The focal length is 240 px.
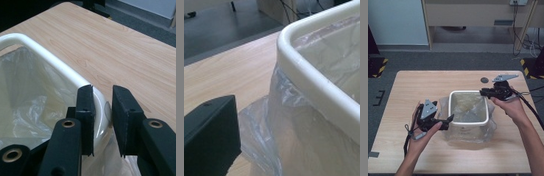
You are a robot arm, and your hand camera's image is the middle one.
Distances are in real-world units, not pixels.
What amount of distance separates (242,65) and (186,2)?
3.692 ft

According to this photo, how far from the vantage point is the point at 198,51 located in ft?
5.704

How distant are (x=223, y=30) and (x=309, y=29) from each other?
6.007 ft

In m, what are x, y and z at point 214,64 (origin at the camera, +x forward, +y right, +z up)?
(0.474, -0.101, 0.044)

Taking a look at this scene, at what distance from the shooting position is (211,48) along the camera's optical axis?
1.755 metres

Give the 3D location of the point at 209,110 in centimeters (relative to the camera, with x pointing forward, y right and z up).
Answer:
(8.6, -2.0, -0.8)

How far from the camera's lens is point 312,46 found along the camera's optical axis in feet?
0.669

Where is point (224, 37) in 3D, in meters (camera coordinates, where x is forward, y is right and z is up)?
(1.855, -0.328, 0.365)

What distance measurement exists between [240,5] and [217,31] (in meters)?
0.504

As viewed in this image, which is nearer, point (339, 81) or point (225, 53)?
point (339, 81)

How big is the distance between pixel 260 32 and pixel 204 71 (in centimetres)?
143.9

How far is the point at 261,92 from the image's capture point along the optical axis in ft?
1.277

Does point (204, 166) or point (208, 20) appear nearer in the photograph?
point (204, 166)

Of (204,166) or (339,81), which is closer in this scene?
(204,166)

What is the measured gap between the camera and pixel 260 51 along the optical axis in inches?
19.22

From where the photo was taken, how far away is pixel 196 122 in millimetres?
80

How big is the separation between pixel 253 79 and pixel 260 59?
0.061 m

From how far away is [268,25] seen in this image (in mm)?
1932

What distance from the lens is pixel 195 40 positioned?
6.109 ft

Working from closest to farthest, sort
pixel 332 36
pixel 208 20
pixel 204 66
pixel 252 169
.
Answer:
pixel 332 36 < pixel 252 169 < pixel 204 66 < pixel 208 20

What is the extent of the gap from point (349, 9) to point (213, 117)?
162 mm

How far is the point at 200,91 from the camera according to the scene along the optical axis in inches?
16.33

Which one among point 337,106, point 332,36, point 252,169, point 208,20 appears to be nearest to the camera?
point 337,106
